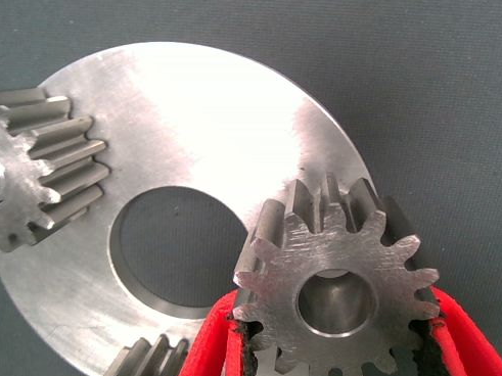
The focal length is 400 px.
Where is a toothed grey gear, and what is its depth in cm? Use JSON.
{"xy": [336, 294], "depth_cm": 8.8}
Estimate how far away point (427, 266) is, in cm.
7.6
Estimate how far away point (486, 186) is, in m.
0.128
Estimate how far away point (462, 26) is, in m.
0.114
